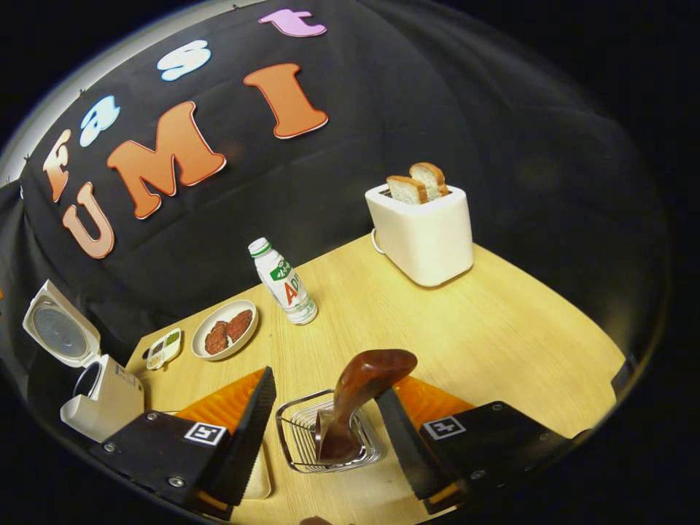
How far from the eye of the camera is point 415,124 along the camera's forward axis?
0.395 m

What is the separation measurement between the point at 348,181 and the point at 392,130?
0.157m

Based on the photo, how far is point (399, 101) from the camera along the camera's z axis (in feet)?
1.187

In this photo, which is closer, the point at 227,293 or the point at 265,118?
the point at 265,118

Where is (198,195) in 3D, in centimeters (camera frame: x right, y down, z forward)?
(-28.9, -15.2, 36.9)

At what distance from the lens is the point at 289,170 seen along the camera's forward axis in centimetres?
40.1

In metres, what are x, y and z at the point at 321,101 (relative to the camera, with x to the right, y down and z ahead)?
(-0.040, -0.342, 0.338)

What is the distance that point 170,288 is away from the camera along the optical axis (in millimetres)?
445

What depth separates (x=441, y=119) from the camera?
0.398m

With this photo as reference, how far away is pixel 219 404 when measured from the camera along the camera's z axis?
72 mm

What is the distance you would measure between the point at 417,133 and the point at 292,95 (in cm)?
26.3

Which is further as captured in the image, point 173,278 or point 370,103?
point 173,278

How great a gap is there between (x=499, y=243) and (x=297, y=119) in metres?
0.667

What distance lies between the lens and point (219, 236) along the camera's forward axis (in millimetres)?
427

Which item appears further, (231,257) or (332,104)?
(231,257)

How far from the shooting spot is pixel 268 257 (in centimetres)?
26.6

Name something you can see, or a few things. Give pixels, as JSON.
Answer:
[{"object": "rice cooker", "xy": [100, 397]}, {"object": "white toaster", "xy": [421, 232]}, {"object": "bottle", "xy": [284, 283]}, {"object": "wire chopstick holder", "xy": [294, 437]}, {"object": "wooden spoon", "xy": [359, 394]}, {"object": "small divided dish", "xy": [163, 348]}]

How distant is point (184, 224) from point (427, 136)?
0.556 metres
